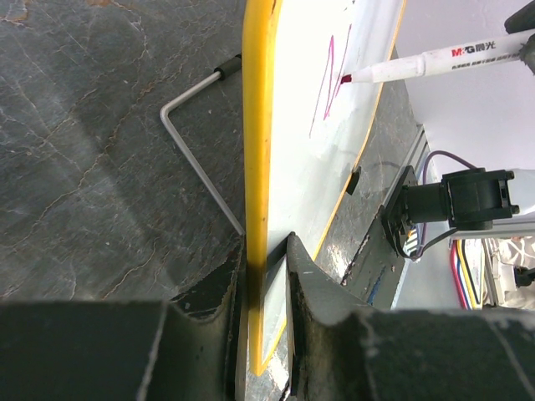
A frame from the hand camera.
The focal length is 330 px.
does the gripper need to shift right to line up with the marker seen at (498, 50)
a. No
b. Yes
b.
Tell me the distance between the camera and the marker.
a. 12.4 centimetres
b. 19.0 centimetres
a.
